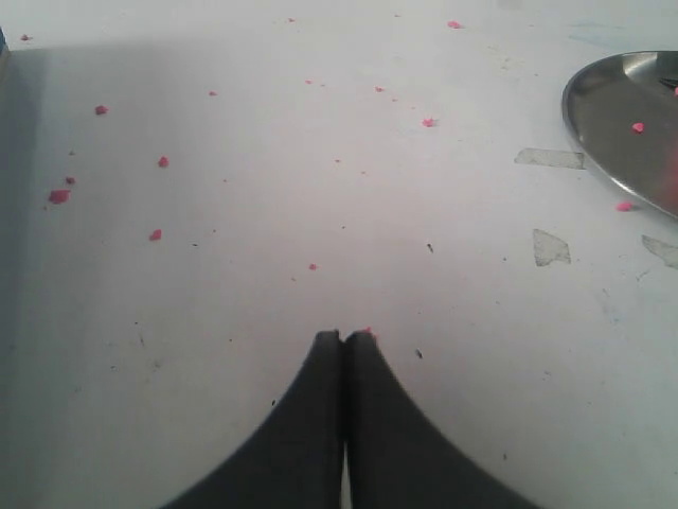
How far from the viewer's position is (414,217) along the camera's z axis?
0.333 metres

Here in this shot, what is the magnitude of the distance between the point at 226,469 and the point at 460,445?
0.188 metres

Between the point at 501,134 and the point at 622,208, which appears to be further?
the point at 501,134

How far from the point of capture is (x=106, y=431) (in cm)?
23.1

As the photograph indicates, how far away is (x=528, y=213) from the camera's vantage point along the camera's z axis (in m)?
0.337

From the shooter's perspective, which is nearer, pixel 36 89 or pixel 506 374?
pixel 506 374

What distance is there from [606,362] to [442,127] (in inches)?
8.30

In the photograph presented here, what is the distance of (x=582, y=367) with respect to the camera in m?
0.258

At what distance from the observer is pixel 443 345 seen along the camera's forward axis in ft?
0.872

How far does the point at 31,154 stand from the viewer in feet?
1.209

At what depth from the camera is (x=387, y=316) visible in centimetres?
27.8

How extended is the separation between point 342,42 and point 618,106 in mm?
247

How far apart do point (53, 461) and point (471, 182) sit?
0.284 meters

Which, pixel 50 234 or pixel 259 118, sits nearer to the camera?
pixel 50 234

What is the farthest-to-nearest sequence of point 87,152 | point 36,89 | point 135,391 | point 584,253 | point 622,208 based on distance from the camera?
point 36,89
point 87,152
point 622,208
point 584,253
point 135,391

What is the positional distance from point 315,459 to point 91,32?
0.543 meters

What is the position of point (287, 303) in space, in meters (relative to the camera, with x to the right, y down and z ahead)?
(-0.027, 0.039, 0.282)

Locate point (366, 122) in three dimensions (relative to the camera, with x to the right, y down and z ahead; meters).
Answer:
(0.022, -0.085, 0.409)

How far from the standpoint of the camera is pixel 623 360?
26.2 centimetres

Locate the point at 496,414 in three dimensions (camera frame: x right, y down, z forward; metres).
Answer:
(0.073, 0.084, 0.241)

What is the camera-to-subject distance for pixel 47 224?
12.57 inches

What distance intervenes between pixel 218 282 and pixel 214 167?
106 mm

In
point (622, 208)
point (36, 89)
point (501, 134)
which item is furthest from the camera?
point (36, 89)
